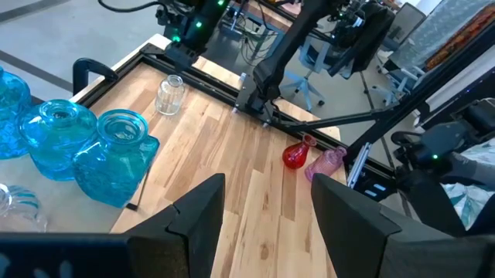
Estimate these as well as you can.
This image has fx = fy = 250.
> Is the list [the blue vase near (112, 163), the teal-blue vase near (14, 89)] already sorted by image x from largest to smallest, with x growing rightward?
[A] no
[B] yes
B
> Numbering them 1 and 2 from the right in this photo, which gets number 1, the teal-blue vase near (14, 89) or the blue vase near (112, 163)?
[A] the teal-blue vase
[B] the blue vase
B
